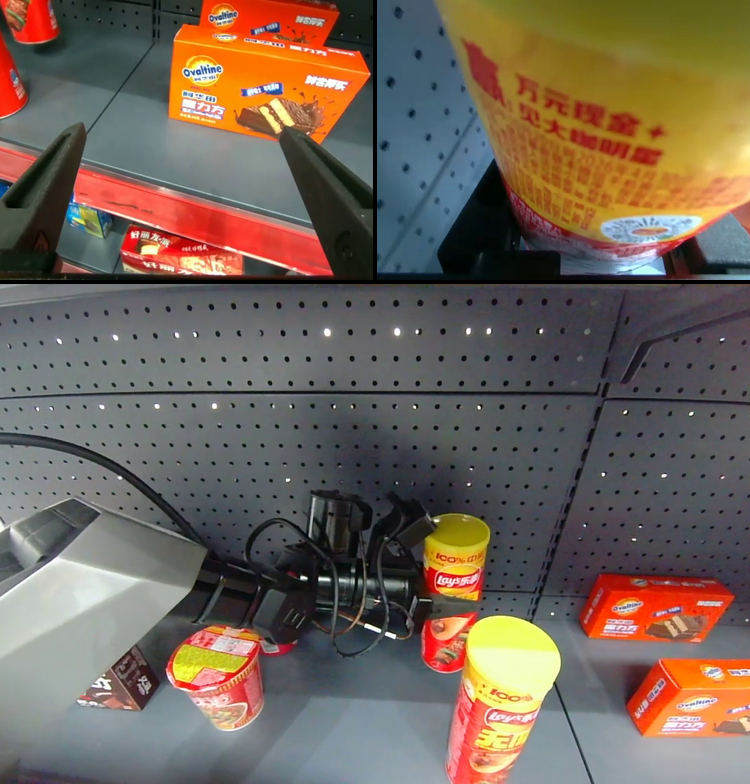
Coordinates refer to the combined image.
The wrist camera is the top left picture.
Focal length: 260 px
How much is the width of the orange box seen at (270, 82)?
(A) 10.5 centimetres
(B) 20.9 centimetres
(A) 10.5 centimetres
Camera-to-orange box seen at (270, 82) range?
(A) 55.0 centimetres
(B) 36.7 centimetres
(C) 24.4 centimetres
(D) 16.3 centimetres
(C) 24.4 centimetres
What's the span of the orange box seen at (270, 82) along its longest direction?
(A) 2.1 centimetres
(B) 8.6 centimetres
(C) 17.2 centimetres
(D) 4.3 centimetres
(C) 17.2 centimetres
